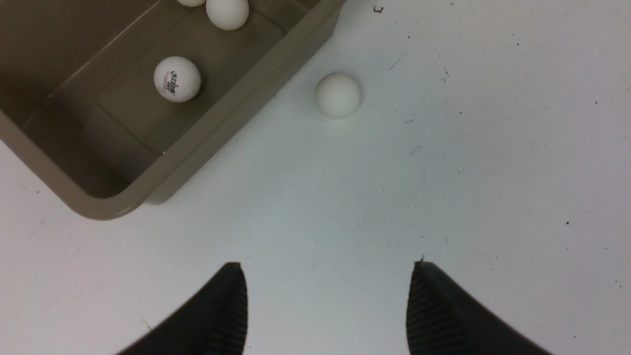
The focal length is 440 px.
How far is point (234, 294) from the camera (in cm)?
10.1
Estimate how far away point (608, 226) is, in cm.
37.0
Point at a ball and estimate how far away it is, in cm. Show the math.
Location: (176, 74)
Endpoints: (154, 79), (200, 79)
Apparent size = 200 − 154 = 46 px
Physical size ≈ 4.0 cm
Depth = focal length × physical size ÷ apparent size = 440 × 4.0 ÷ 46 = 38.3 cm
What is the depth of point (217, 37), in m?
0.45
